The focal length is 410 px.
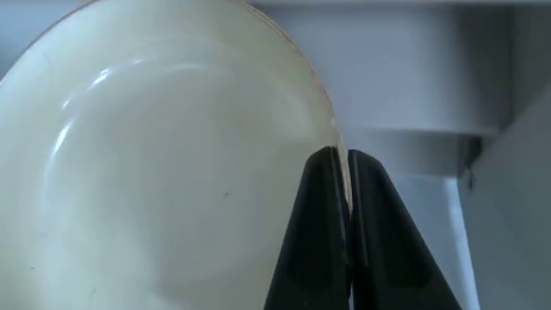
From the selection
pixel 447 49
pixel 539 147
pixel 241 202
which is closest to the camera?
pixel 241 202

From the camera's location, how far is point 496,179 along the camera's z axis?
510 millimetres

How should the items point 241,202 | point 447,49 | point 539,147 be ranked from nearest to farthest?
point 241,202, point 539,147, point 447,49

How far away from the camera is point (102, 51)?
0.166 m

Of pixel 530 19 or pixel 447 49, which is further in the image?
pixel 447 49

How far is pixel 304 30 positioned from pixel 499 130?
1.034ft

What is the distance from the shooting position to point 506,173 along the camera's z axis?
1.557 ft

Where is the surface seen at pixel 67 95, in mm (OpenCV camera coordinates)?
(-82, -23, 170)

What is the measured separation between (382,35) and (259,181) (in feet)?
1.659

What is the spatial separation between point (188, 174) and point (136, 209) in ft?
0.084

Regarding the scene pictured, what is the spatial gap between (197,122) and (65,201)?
62 mm

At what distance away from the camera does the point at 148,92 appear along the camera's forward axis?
0.169 meters

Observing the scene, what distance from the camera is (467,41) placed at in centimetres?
56.0

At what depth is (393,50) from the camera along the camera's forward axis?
1.917 feet

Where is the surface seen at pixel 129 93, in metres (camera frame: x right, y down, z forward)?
(-0.057, -0.024, 0.170)

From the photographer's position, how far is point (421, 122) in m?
0.545

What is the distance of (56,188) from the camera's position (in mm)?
170

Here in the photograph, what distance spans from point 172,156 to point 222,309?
0.062m

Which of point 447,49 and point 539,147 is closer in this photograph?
point 539,147

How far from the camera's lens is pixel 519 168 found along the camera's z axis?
0.435 meters

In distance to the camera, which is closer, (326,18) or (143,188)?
(143,188)

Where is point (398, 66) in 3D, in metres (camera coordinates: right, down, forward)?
(0.178, -0.127, 0.576)
